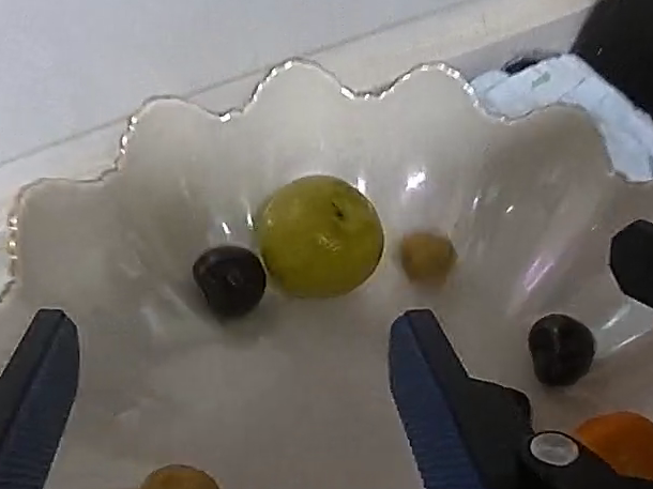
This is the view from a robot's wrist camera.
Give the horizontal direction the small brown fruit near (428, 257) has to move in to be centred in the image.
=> Left
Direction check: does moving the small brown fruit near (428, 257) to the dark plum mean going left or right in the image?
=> Left
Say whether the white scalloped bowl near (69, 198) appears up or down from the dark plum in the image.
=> Up
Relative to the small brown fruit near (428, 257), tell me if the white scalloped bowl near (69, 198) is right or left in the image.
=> Left
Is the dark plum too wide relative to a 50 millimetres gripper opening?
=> No
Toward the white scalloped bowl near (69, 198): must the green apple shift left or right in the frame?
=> Left
